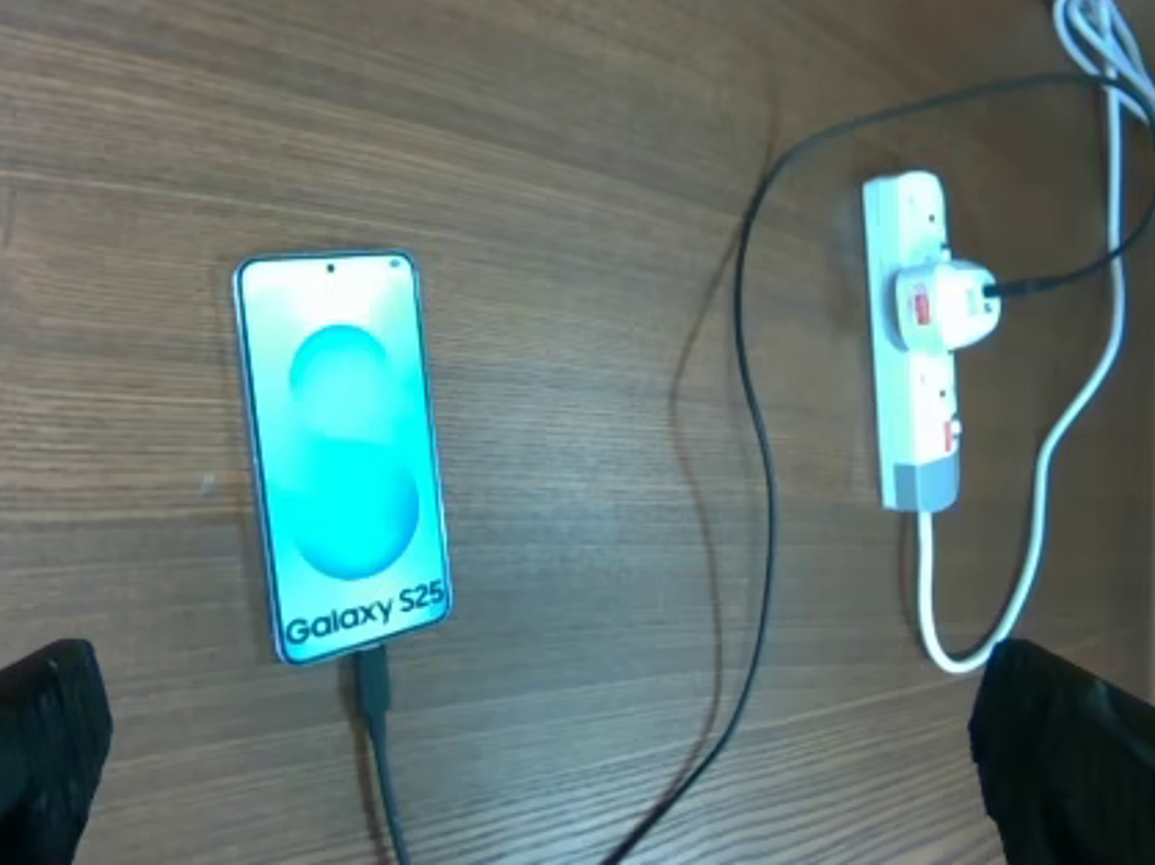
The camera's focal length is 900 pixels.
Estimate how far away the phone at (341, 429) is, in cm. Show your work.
Real span ≈ 14.5 cm
Edge pixels: (323, 255), (364, 645)
Span in pixels = √((364 - 323)² + (645 - 255)²) = 392 px
Depth = focal length · real span / span in pixels = 900 · 14.5 / 392 = 33.3 cm
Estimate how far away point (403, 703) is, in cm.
35.3
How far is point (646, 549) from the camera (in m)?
0.43
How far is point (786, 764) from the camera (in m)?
0.50
